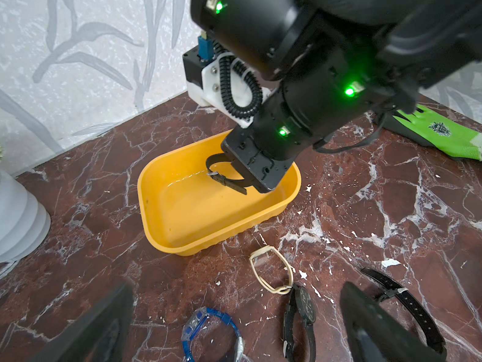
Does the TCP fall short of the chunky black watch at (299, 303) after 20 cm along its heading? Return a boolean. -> False
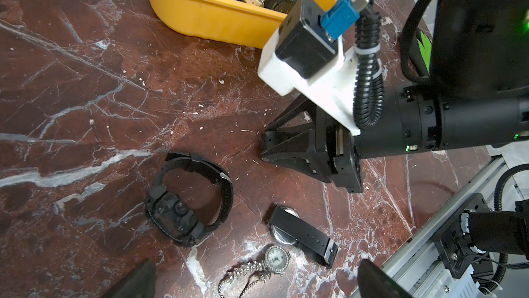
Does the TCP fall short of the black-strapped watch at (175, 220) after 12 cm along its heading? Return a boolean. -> False
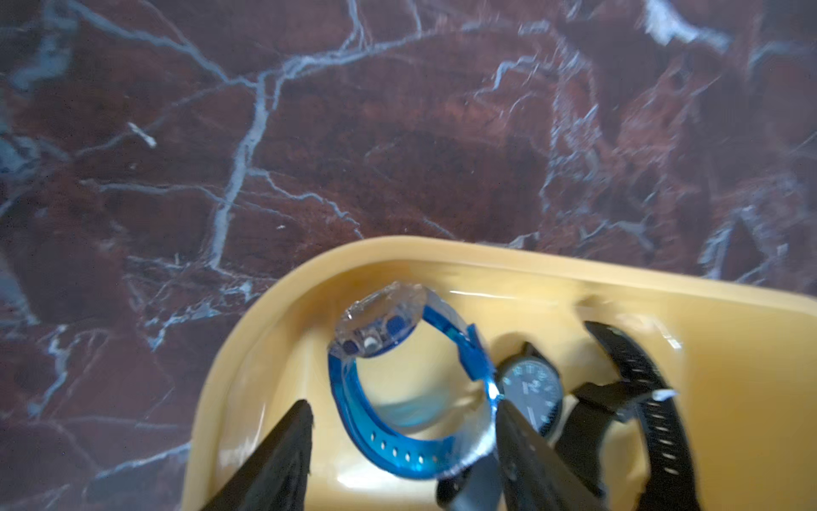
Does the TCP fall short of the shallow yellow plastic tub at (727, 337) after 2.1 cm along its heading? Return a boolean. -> True
